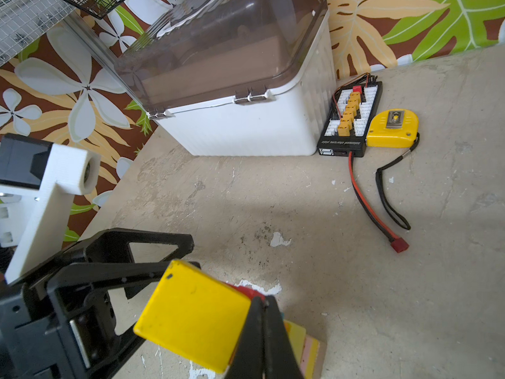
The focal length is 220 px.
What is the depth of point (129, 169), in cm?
65.4
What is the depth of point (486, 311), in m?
0.179
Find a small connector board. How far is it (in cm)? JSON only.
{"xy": [342, 138], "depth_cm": 32.6}
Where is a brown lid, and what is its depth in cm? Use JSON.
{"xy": [227, 45], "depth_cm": 24.6}
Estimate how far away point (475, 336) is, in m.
0.175
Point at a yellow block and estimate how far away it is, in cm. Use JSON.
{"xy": [195, 311], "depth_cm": 9.3}
